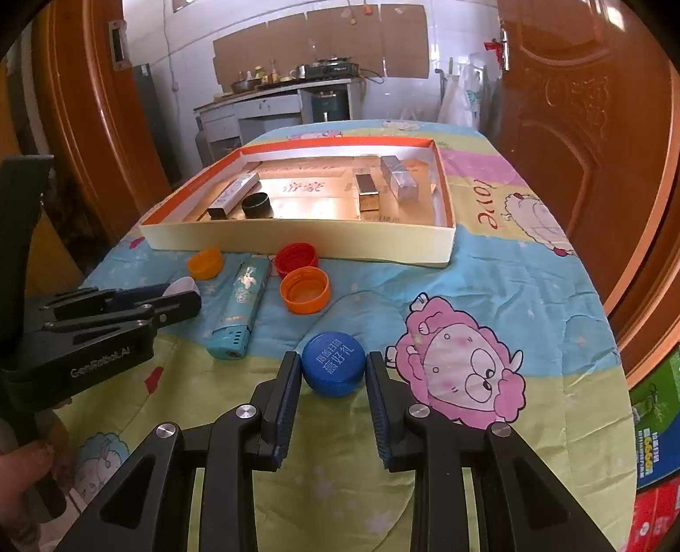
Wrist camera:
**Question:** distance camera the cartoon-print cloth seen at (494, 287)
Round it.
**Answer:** The cartoon-print cloth seen at (494, 287) sits about 6 inches away.

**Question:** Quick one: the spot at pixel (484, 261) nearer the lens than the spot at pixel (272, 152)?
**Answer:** yes

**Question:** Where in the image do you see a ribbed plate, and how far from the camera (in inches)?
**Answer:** I can't tell, because I don't see any ribbed plate.

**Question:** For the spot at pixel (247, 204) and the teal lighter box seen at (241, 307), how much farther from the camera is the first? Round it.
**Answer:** by 4 inches

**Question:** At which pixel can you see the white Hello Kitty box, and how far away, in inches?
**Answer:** I don't see a white Hello Kitty box.

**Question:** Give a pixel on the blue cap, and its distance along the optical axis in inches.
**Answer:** (334, 363), 4 inches

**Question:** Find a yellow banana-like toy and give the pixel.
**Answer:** I can't answer that: there isn't a yellow banana-like toy in the photo.

